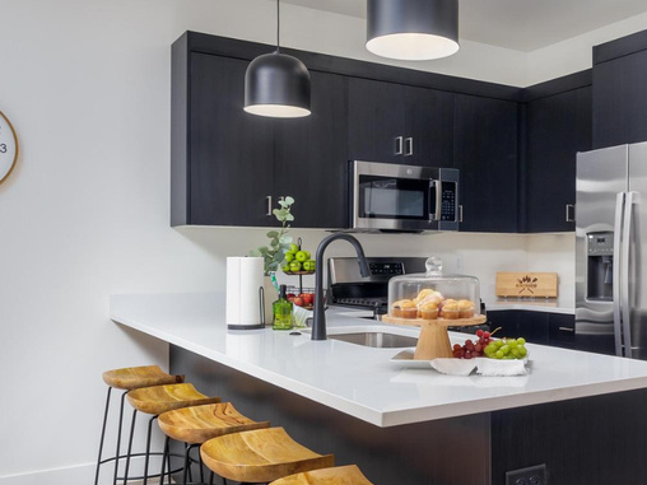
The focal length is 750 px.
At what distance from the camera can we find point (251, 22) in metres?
4.49

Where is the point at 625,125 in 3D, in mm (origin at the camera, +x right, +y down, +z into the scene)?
(1569, -612, 3708)

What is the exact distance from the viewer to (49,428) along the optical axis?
157 inches

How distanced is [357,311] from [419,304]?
2.21 m

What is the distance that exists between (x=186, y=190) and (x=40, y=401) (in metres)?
1.29

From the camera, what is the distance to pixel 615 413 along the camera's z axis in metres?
1.76

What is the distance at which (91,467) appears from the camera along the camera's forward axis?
4.07 m

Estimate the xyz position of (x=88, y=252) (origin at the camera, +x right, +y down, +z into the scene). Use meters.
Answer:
(-1.19, 0.06, 4.08)

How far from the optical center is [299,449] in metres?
2.16

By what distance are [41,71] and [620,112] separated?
2953 mm

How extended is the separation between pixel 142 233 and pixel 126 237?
80mm

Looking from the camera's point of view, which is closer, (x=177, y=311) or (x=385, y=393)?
(x=385, y=393)

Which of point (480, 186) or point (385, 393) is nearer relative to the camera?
point (385, 393)

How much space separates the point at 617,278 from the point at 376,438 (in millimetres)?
1914

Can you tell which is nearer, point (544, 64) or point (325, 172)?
point (325, 172)

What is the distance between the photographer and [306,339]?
113 inches

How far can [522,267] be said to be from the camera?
5.22m

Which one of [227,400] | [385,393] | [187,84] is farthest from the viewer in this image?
[187,84]

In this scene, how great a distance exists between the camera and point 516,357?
6.02 ft

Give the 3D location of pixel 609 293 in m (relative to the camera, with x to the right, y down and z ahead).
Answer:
(1.46, 0.26, 3.62)

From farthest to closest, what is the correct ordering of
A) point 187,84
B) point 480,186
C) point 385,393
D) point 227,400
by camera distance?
point 480,186
point 187,84
point 227,400
point 385,393

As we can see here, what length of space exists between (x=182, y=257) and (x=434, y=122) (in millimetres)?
1715

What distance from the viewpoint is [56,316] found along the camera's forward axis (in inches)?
158
